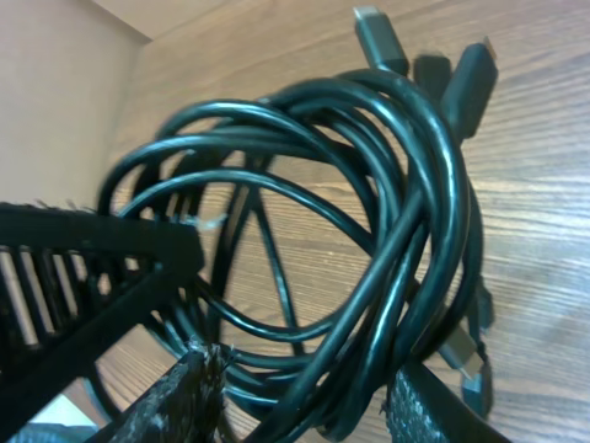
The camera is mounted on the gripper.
Using depth, how far is the spot at 273,313 from the spot at 53,233? Answer: 40.4 centimetres
Report the depth value at the spot at 53,233. Answer: 10.4 centimetres
does the camera sit more than 80 centimetres from the spot at 498,32 Answer: no
What distance separates the spot at 373,410 from the camera? Answer: 37.7 centimetres
What's the distance from my viewpoint to the spot at 177,260? Answer: 12.6 centimetres
